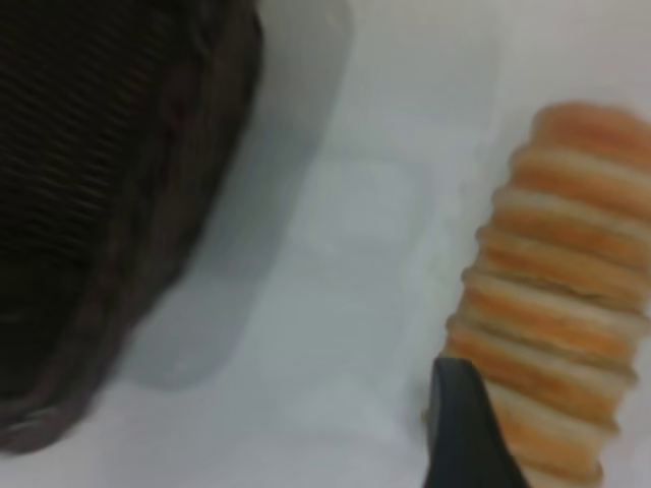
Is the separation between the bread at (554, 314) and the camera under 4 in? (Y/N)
N.
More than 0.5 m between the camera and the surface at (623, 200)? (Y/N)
N.
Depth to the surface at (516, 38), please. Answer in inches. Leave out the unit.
10.3
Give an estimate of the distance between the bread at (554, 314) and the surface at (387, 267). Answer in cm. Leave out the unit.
7.8
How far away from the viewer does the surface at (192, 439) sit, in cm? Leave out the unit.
27.3
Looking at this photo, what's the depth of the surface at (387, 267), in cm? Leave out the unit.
26.3
